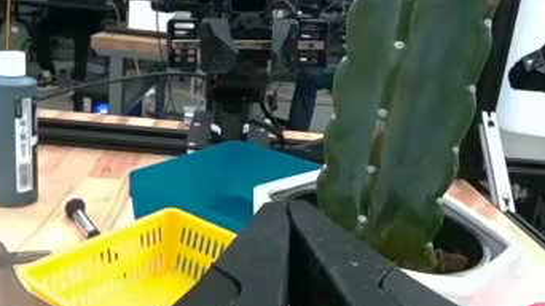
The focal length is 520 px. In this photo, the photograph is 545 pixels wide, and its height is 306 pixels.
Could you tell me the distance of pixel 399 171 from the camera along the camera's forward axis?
0.257 metres

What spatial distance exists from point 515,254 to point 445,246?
0.040 metres

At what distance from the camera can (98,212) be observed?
21.88 inches

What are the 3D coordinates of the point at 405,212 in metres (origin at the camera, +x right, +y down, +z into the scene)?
(0.068, 0.031, 0.270)

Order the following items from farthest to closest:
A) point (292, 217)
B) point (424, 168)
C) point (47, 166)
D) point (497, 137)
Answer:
point (497, 137) > point (47, 166) > point (424, 168) > point (292, 217)

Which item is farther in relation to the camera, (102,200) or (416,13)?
(102,200)

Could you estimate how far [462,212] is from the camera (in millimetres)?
320

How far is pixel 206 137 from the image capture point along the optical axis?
76.0 centimetres

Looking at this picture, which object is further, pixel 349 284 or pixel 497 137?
pixel 497 137

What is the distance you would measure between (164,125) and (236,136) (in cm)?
19.5

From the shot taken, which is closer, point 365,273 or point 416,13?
point 365,273

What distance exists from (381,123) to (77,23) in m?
4.671

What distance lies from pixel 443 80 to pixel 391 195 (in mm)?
63

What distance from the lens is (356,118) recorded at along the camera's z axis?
25.9 cm

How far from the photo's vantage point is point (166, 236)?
447mm

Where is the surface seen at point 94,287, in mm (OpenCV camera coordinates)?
(-137, 103, 391)

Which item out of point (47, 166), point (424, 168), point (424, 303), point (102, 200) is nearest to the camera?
point (424, 303)

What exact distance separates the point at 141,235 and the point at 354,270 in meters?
0.375

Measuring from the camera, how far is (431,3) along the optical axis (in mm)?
225

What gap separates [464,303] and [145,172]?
1.153 ft

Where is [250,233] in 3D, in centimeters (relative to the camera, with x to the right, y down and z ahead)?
(-0.4, 1.4, 8.8)

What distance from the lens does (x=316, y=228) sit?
90 mm

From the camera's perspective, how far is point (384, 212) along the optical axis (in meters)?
0.269
